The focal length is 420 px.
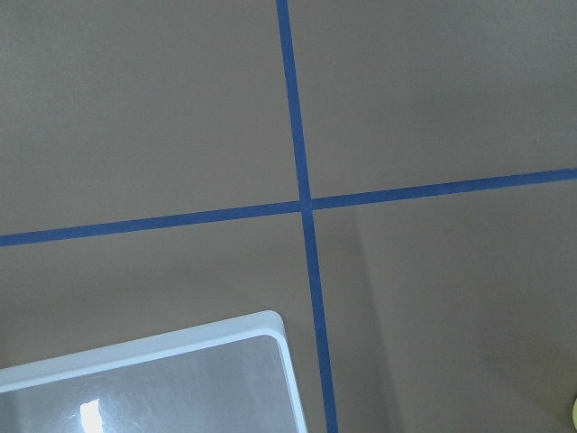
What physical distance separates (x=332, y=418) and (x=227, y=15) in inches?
14.31

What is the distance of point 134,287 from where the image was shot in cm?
36.9

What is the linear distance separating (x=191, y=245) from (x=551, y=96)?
0.338 metres

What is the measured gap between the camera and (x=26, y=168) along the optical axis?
14.61 inches

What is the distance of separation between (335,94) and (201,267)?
19.2 cm

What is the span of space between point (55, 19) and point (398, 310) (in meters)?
0.397

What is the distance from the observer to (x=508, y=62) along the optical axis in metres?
0.362

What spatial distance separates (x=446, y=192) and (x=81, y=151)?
0.322 metres

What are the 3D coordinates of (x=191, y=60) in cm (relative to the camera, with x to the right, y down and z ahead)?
(-8.5, -13.9, 36.8)

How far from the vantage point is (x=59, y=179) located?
371 mm

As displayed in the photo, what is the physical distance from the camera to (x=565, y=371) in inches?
14.20

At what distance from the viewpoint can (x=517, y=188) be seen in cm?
36.2

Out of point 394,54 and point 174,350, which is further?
point 394,54

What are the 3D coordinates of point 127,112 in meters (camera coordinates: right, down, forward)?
(-0.142, -0.094, 0.369)

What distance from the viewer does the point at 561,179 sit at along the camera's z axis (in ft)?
1.184

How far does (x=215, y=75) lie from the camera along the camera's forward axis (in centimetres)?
36.8

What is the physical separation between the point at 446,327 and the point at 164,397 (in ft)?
0.832

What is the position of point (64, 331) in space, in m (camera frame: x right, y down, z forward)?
(-0.199, 0.100, 0.371)

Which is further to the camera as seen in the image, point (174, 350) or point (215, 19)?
point (215, 19)

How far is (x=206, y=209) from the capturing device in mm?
368
